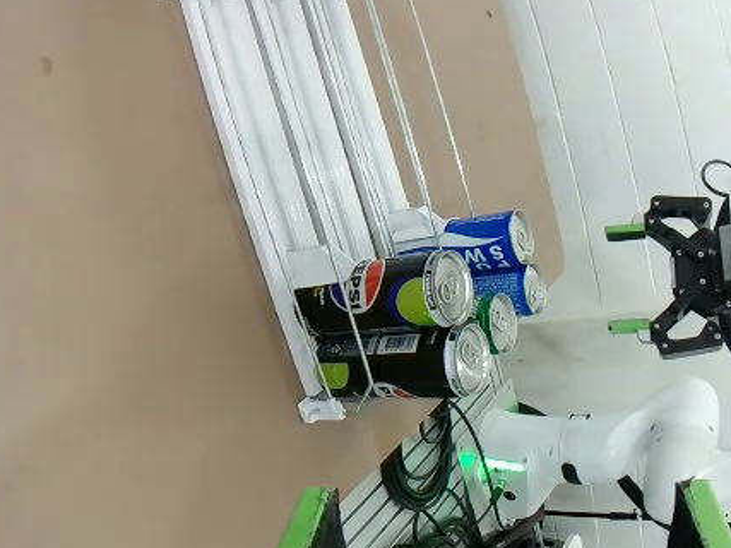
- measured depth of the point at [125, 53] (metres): 0.40
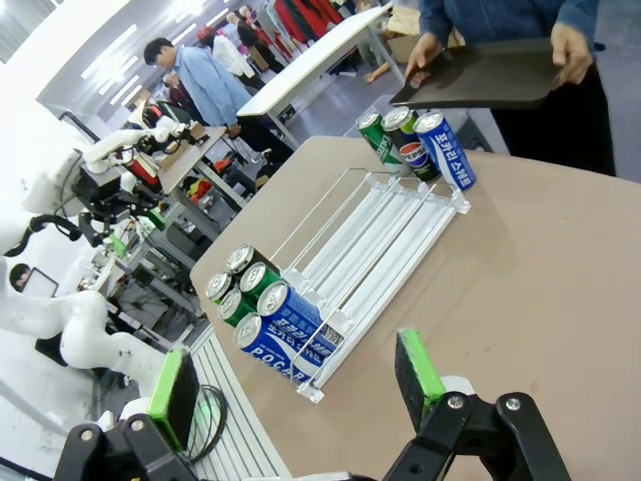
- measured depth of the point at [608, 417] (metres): 0.24
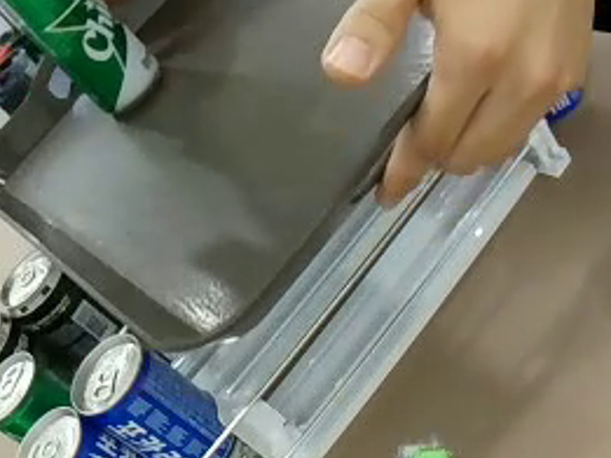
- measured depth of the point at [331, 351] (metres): 0.56
